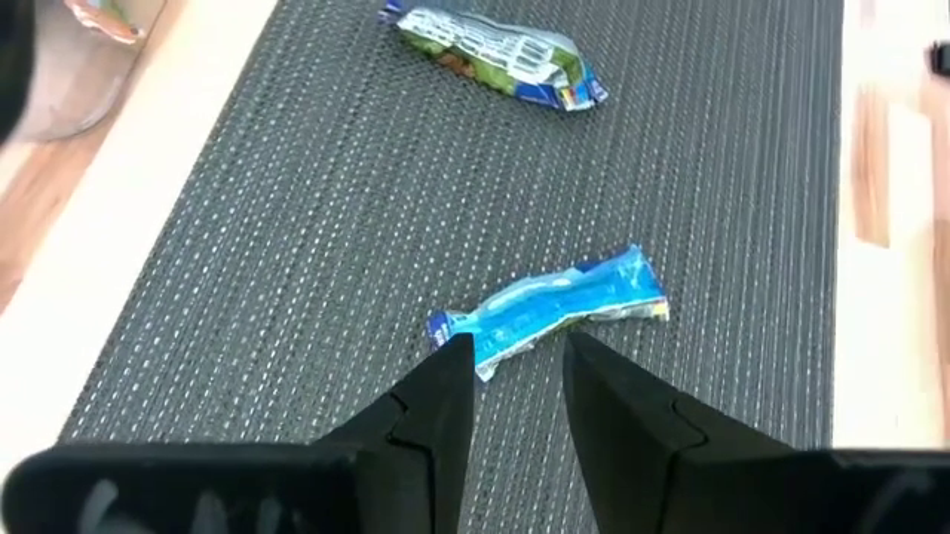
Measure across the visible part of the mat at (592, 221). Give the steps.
Real span ≈ 37.2 cm
Endpoints: (170, 218), (835, 223)
Span in pixels = sqrt((835 - 170)^2 + (223 - 218)^2) = 665 px
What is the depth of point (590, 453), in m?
0.088
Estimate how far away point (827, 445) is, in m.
0.253
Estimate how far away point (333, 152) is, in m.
0.251
